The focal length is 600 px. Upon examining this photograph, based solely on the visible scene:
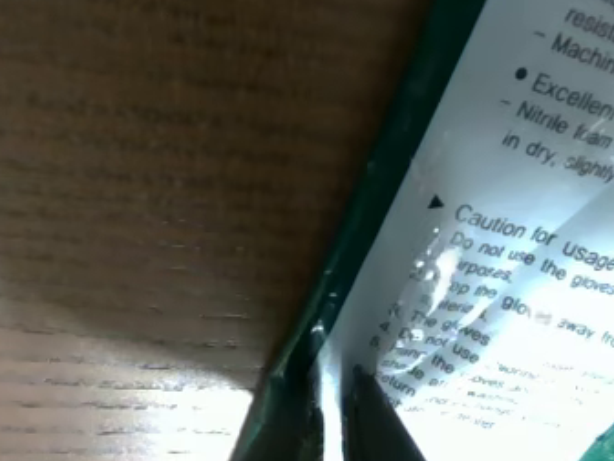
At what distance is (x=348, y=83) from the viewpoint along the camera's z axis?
0.07 metres

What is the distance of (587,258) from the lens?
0.291ft

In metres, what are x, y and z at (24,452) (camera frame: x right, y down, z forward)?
(-0.044, 0.035, 0.096)

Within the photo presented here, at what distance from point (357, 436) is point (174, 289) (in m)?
0.03

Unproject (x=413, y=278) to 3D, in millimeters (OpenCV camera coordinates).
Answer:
(16, 7, 88)

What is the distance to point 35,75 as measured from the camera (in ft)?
0.23

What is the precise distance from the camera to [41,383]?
0.09 meters

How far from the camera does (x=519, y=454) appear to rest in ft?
0.36

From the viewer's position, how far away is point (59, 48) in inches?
2.69

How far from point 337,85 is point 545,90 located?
0.091 feet

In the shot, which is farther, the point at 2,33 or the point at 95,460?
the point at 95,460

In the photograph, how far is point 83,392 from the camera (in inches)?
3.63

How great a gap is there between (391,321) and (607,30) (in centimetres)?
5.0

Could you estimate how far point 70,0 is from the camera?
66 millimetres

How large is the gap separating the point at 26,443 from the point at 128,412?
0.65 inches

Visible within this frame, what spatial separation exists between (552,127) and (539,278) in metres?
0.02

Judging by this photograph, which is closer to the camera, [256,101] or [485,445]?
[256,101]

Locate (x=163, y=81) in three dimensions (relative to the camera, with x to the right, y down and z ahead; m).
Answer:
(-0.017, -0.018, 0.072)

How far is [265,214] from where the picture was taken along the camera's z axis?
0.08 m

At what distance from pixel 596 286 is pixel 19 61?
87mm
